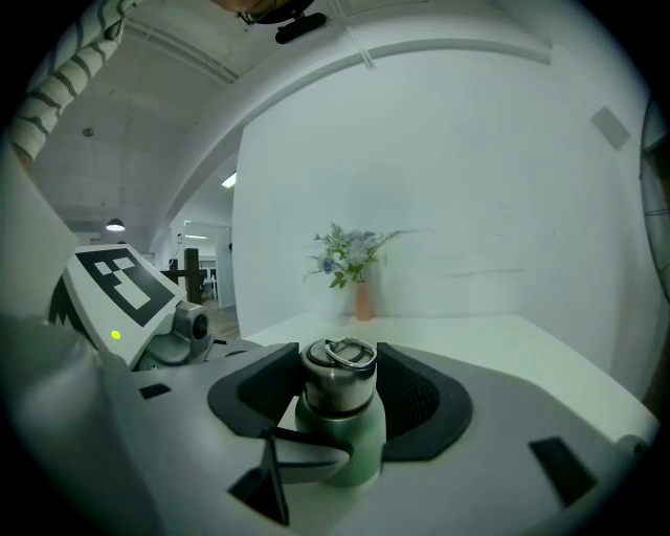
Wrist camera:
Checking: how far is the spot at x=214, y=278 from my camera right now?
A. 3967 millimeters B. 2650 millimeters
A. 3967 millimeters
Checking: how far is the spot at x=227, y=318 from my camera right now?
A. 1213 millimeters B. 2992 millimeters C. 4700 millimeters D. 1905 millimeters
B. 2992 millimeters
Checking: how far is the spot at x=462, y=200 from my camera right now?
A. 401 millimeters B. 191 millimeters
A. 401 millimeters
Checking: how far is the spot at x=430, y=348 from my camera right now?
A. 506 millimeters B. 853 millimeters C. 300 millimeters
C. 300 millimeters
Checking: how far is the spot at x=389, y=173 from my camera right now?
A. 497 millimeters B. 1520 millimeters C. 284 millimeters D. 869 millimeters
A. 497 millimeters
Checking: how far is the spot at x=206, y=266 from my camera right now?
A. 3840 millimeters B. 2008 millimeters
A. 3840 millimeters
